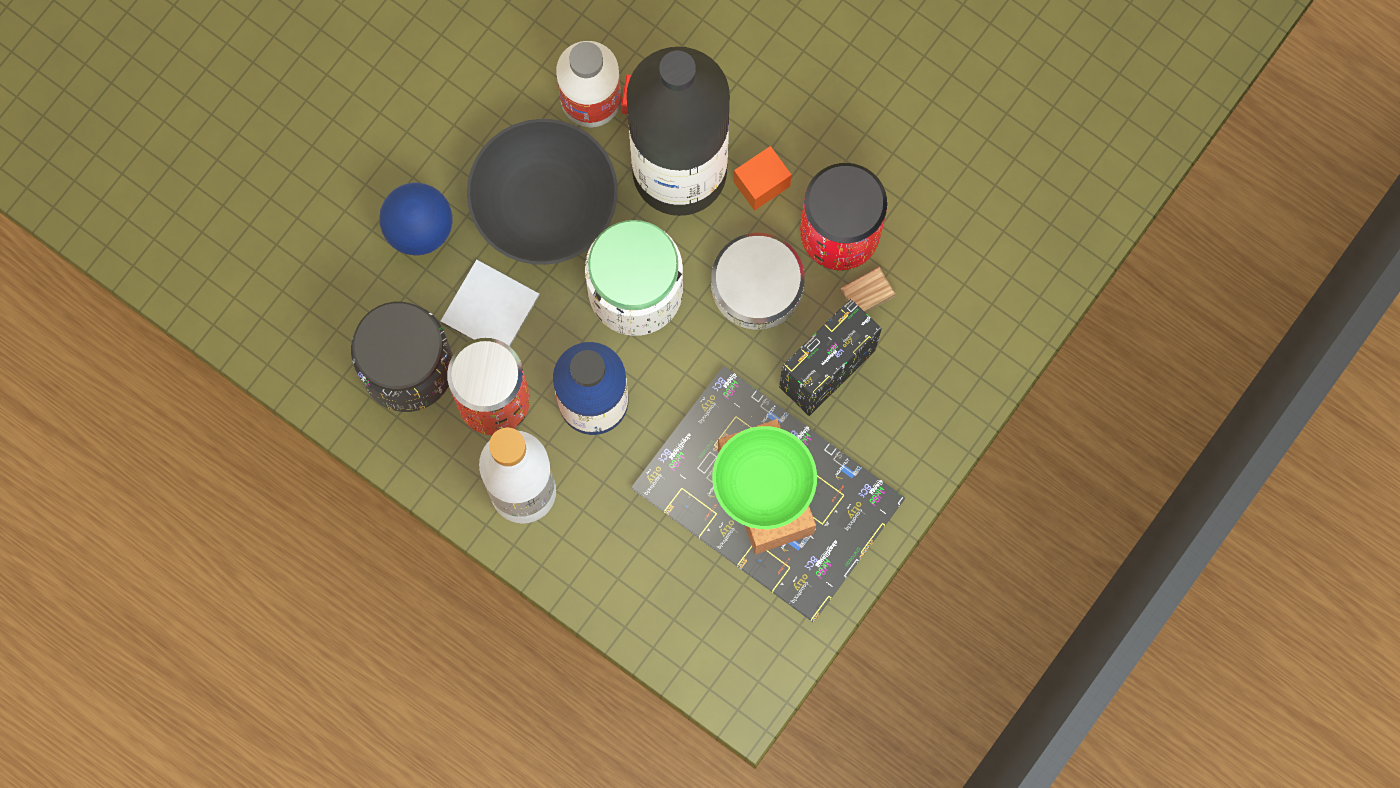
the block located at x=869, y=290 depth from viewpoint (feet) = 8.9
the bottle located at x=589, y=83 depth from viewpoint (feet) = 8.7
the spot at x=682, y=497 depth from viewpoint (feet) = 8.8
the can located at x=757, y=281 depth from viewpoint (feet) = 8.8
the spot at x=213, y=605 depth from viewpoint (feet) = 11.2
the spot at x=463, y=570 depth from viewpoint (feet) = 11.3
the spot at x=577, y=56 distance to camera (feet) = 8.6
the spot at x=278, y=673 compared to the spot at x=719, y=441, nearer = spot at x=719, y=441
